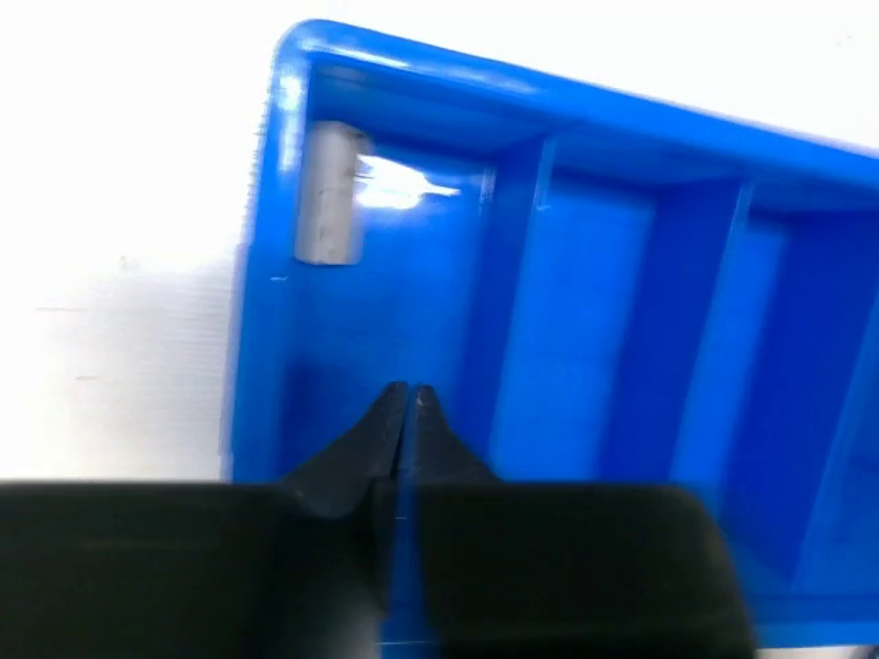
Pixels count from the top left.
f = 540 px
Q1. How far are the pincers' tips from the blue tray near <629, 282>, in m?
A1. 0.161

